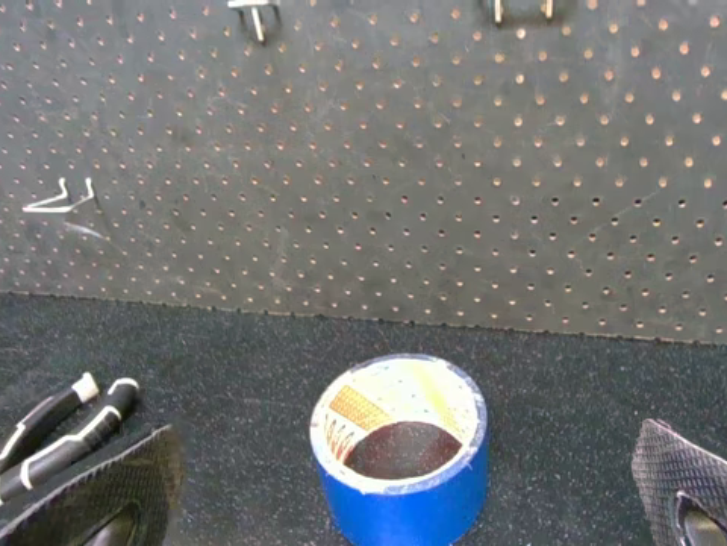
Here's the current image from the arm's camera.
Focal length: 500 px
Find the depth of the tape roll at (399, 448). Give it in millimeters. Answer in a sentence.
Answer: The z-distance from the camera to the tape roll at (399, 448) is 288 mm.
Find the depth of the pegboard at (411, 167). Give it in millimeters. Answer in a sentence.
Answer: The z-distance from the camera to the pegboard at (411, 167) is 341 mm.
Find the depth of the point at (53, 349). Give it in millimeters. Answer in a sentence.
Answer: The z-distance from the camera to the point at (53, 349) is 428 mm.
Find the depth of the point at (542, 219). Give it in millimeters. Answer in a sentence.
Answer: The z-distance from the camera to the point at (542, 219) is 326 mm.
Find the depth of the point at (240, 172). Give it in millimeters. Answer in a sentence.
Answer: The z-distance from the camera to the point at (240, 172) is 384 mm.
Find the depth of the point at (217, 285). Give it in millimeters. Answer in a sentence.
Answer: The z-distance from the camera to the point at (217, 285) is 441 mm.
